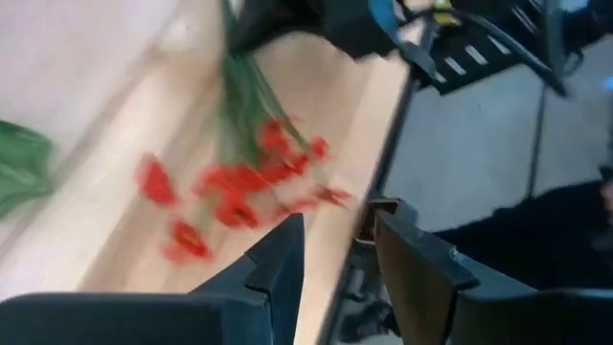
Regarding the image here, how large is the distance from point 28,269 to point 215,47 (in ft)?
0.659

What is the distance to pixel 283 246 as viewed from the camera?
76 mm

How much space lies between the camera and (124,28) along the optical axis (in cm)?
22.7

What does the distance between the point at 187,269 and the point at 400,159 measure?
1072 millimetres

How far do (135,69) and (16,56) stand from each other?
0.217 feet

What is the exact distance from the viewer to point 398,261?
0.275 feet

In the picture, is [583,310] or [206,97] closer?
[583,310]

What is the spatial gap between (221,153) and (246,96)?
55mm

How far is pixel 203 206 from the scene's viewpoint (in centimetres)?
23.6

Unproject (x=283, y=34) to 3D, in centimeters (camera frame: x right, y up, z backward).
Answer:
(-2.0, 11.3, -24.7)

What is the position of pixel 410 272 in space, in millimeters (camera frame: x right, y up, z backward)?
(25, -24, -77)

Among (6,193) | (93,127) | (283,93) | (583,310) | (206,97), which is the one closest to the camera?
(583,310)

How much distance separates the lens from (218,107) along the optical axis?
25.2cm

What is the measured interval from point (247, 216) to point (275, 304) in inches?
7.59

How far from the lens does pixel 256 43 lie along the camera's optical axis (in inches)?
9.87

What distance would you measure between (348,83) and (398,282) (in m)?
0.270

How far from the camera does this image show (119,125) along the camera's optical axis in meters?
0.217

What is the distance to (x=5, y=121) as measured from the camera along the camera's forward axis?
187mm

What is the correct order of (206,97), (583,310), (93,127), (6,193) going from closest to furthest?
1. (583,310)
2. (6,193)
3. (93,127)
4. (206,97)

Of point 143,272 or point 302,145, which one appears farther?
point 302,145

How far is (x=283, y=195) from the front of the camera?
0.268 m

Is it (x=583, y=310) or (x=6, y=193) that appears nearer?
(x=583, y=310)

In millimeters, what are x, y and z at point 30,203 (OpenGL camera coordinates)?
(-172, -17, -189)
